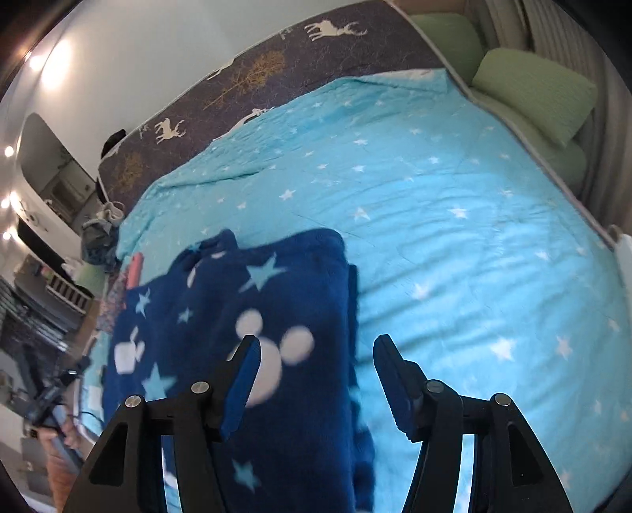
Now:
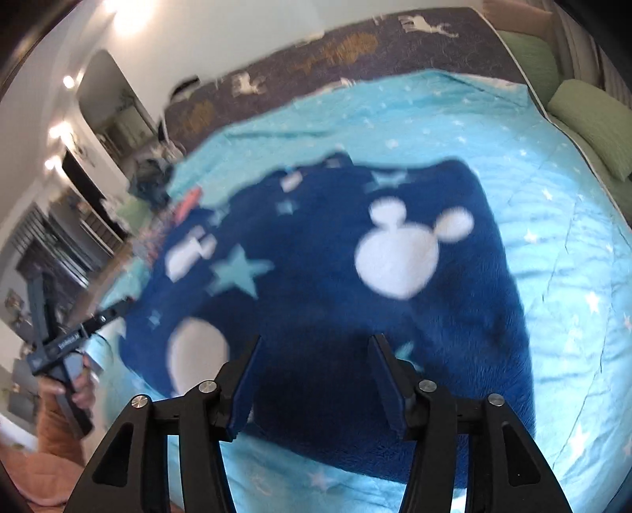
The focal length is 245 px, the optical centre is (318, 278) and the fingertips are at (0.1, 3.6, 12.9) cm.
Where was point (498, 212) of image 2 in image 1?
[379, 272]
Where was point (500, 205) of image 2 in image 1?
[386, 258]
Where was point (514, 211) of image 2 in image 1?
[404, 260]
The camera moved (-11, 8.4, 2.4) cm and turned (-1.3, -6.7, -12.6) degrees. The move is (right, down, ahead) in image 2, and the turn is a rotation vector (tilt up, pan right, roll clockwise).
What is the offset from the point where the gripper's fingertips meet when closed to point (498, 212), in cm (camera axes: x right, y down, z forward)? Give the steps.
In image 1: (379, 272)
Lens distortion: too large to triangulate
Depth by eye ≈ 21.3 cm
Right of the camera ≈ 20.2 cm
Down from the camera ≈ -7.4 cm
Offset = (right, down, depth) − fingertips = (20.2, -7.4, 21.3) − (0.1, 3.6, 12.9) = (20.1, -11.0, 8.4) cm
Would closing now pinch that exact spot? no
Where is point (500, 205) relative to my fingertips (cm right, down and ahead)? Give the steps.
In image 1: (386, 258)
Lens distortion: too large to triangulate
Depth by eye ≈ 22.0 cm
Right of the camera ≈ 21.4 cm
Down from the camera ≈ -8.6 cm
Offset = (right, down, depth) − fingertips = (21.4, -8.6, 22.0) − (0.1, 3.6, 12.9) = (21.3, -12.2, 9.1) cm
Would closing now pinch that exact spot? no
